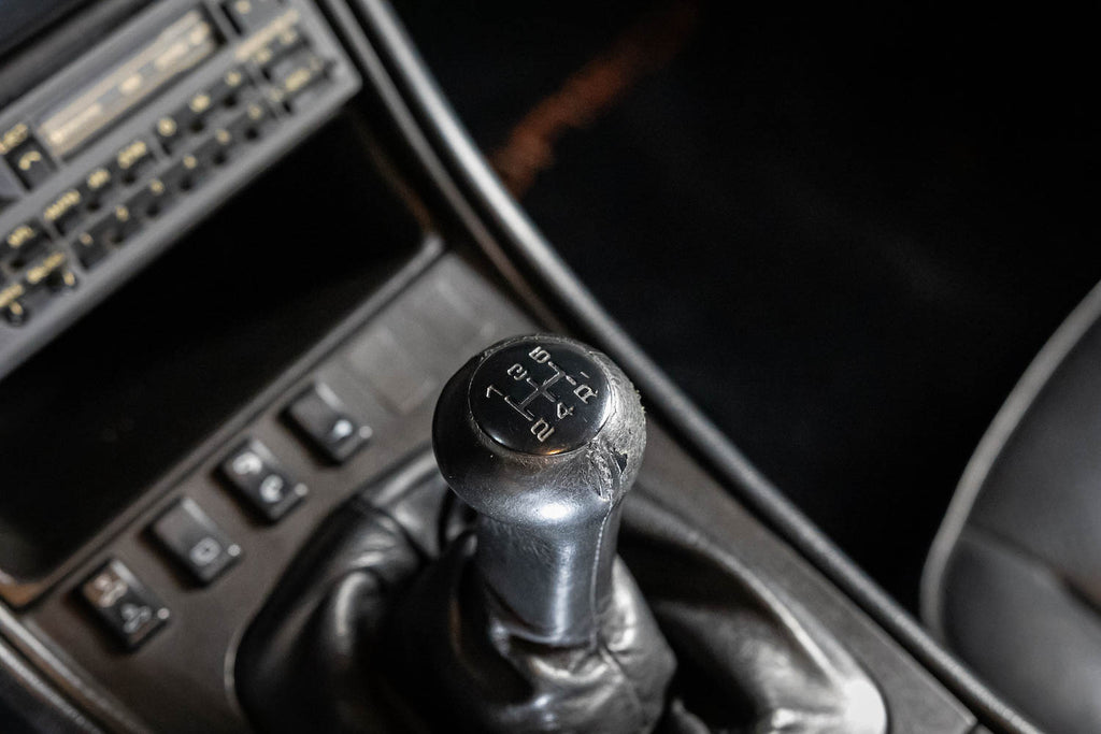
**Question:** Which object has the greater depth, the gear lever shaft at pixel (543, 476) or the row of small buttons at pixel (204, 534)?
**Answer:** the row of small buttons

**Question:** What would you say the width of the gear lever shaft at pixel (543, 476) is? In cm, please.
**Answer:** 4.7 centimetres

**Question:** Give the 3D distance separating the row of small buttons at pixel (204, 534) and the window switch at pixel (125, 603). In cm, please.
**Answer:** 3.5 centimetres

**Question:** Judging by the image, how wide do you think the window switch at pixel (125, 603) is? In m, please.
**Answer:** 0.018 metres

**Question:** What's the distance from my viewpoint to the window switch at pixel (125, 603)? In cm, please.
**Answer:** 56.4 centimetres

